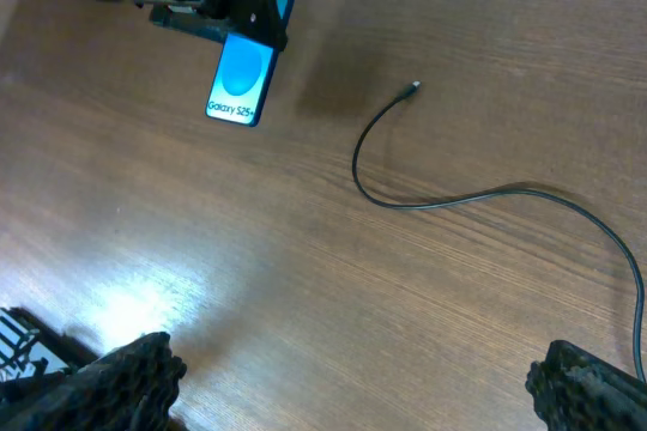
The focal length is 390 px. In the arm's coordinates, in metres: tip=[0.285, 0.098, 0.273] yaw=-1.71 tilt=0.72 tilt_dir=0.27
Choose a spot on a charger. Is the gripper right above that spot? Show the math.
Charger: pixel (542, 194)
Where the gripper would land: (464, 318)
Error right in the image: about 0.075 m
Error up in the image: about 0.109 m
Image right, in the arm's axes = (cos(yaw), sin(yaw)) = (cos(-1.71), sin(-1.71)) = (-0.139, -0.990)
Image up, in the arm's axes = (-sin(yaw), cos(yaw)) = (0.990, -0.139)
Move = error right * image right + error up * image up = 0.075 * (-0.139, -0.990) + 0.109 * (0.990, -0.139) = (0.097, -0.089) m
Goal = tip + move = (0.285, 0.098) + (0.097, -0.089) = (0.382, 0.009) m
Distance to move = sqrt(0.097^2 + (-0.089)^2) = 0.132 m
Lined up (within 0.02 m)? 0.132 >= 0.02, so no
